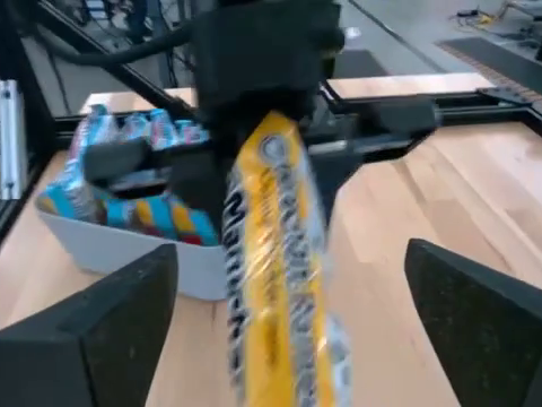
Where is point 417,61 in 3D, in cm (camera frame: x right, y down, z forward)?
(111.3, -108.1, 286.1)

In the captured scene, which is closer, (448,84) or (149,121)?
(149,121)

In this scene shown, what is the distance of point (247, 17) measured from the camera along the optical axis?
13.8 centimetres

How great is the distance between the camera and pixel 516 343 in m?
0.069

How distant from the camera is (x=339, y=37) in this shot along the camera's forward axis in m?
0.142

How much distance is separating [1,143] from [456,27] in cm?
401.0

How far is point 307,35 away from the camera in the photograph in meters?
0.140

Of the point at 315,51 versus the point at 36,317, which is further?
the point at 315,51

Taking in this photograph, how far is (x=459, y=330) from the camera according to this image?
0.084 m

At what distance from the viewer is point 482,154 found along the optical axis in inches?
20.31

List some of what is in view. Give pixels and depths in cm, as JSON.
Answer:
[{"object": "packet", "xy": [271, 282], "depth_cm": 12.3}]

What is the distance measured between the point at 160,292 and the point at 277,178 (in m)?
0.067

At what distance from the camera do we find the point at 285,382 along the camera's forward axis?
0.111 metres

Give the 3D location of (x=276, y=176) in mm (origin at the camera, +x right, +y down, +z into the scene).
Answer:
(2, -10, 143)

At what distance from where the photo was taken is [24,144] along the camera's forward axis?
0.461m

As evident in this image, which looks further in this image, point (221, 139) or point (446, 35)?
point (446, 35)

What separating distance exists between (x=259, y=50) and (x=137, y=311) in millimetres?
105

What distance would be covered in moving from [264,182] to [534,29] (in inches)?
165.46
